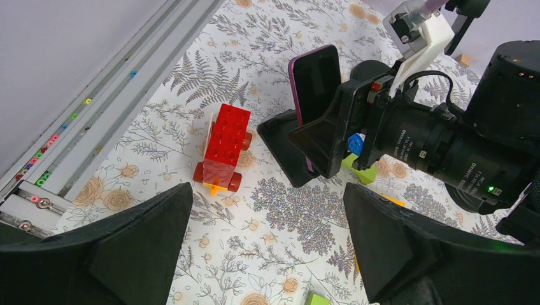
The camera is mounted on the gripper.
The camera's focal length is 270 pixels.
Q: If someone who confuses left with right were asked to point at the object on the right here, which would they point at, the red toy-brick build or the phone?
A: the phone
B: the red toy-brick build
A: B: the red toy-brick build
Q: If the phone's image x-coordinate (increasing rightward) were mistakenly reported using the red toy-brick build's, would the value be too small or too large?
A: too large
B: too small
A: B: too small
